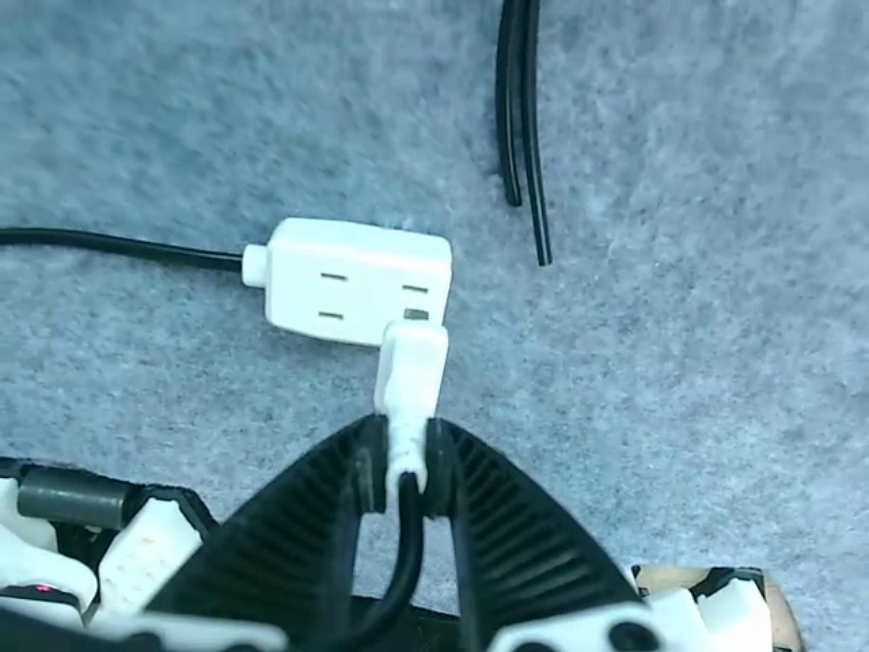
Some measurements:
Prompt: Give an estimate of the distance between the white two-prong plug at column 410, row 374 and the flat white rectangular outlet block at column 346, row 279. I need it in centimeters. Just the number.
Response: 4.1

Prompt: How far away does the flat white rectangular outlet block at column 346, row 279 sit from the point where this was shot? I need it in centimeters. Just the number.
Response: 16.6

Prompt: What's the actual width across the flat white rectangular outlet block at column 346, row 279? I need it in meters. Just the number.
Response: 0.034

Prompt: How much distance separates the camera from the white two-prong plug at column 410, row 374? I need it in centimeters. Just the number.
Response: 13.9

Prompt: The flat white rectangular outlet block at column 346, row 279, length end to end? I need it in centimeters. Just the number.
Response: 5.8

